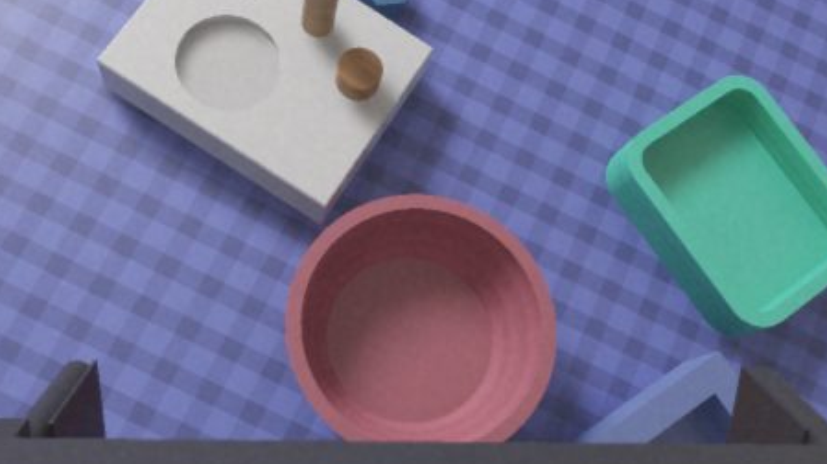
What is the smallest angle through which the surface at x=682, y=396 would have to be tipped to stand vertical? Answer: 90°
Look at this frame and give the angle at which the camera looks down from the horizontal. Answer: 69°
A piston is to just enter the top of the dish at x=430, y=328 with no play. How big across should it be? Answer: 2.6 inches
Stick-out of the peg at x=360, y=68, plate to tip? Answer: 0.3 inches
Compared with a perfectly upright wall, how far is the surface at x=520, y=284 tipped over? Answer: 17°
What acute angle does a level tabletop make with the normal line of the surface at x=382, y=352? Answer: 90°
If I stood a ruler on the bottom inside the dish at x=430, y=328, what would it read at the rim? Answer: 0.7 inches
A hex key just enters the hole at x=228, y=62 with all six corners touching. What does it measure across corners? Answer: 1.2 inches
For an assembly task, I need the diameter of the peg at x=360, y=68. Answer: 0.5 inches
